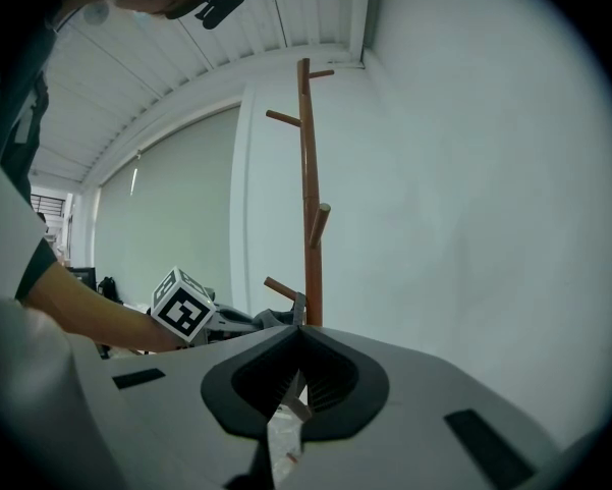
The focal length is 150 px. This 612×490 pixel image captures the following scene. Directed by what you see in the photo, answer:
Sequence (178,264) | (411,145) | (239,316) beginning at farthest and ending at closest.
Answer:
1. (178,264)
2. (411,145)
3. (239,316)

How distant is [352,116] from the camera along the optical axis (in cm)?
65.8

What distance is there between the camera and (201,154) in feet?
2.877

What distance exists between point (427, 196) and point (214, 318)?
85.8 centimetres

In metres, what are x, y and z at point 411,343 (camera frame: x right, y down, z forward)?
(0.532, 0.493, 0.600)

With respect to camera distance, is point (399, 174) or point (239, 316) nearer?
point (239, 316)

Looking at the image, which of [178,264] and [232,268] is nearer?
[232,268]

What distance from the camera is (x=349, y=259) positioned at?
0.685 meters

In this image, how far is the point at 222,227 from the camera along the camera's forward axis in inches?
33.87

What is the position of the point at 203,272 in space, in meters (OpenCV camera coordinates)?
(-0.676, 0.179, 0.892)

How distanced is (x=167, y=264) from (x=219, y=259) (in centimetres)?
53.8

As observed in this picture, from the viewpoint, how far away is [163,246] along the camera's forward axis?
3.083 feet

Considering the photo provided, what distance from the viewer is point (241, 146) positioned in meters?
0.756

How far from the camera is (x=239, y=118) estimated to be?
0.756 metres

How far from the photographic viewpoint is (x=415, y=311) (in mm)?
603

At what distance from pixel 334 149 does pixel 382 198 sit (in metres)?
0.332

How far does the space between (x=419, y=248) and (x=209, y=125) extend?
1546 millimetres

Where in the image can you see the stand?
(309, 187)
